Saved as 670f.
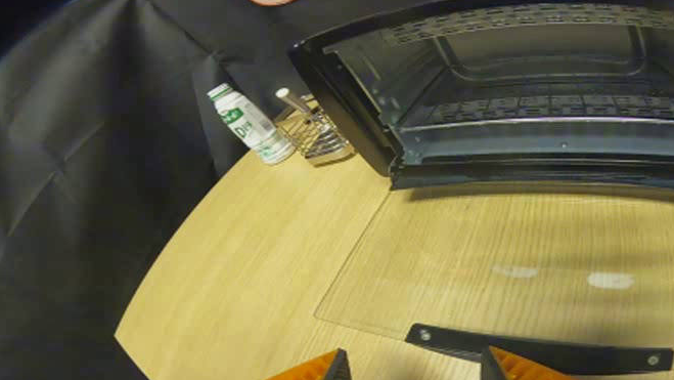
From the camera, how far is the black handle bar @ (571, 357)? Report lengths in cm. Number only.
12.0
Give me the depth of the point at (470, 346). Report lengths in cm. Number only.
16.1
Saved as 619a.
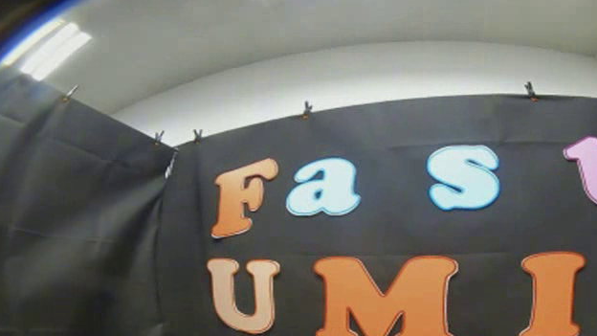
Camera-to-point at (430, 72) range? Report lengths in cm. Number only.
214.2
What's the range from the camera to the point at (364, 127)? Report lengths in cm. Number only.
103.7
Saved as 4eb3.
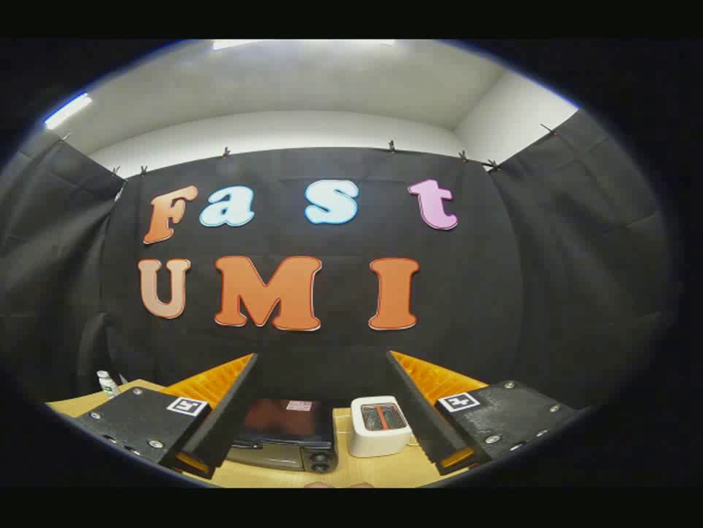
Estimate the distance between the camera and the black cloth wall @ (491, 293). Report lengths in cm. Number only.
88.7
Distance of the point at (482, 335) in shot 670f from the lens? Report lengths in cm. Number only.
16.3
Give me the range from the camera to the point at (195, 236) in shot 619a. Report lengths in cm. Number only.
118.9
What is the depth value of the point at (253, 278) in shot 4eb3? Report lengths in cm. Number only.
80.7
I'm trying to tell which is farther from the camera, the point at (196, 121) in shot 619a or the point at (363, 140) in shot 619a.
point at (196, 121) in shot 619a
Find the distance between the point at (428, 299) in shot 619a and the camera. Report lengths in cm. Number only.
66.8
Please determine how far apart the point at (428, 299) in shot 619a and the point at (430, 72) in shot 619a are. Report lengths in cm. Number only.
202.3
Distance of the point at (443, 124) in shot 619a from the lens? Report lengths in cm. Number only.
91.0
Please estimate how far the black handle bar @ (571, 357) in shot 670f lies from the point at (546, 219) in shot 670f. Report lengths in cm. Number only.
10.8
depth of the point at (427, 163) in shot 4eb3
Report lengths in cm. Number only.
101.2
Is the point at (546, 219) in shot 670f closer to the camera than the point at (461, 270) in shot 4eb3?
Yes.
